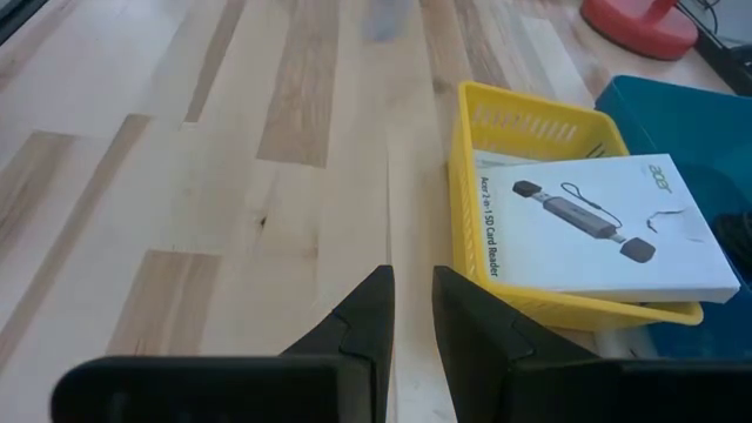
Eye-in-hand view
Lining up with the yellow bin at pixel column 512, row 123 — what's the left/right and up/down move for the gripper (inches)? Right: 3.3 inches, up: 0.9 inches.
Could you estimate how far the yellow bin at pixel column 512, row 123 is from the camera (inches)? 10.5 inches.
